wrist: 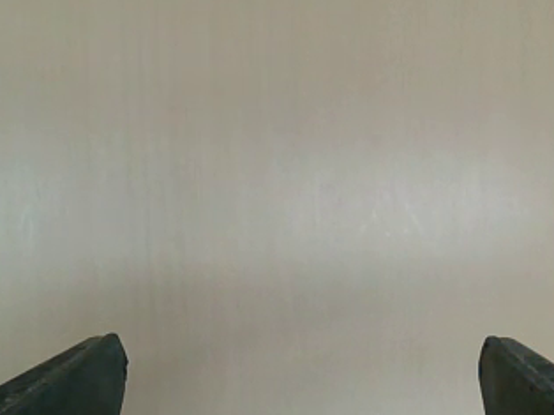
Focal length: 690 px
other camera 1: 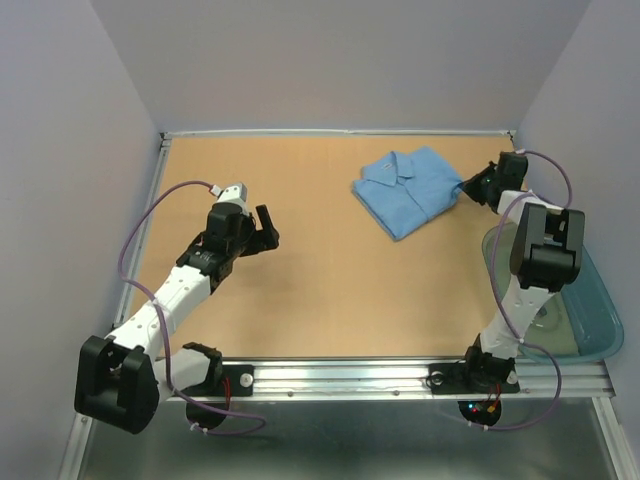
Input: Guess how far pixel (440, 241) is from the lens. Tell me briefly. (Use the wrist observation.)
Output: Close to 0.285 m.
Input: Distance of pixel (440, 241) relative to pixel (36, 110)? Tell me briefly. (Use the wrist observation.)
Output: Best guess: 0.162 m.
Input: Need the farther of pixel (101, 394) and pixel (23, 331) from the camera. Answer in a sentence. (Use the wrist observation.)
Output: The more distant is pixel (23, 331).
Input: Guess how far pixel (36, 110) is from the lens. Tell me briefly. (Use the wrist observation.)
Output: About 0.249 m from the camera.
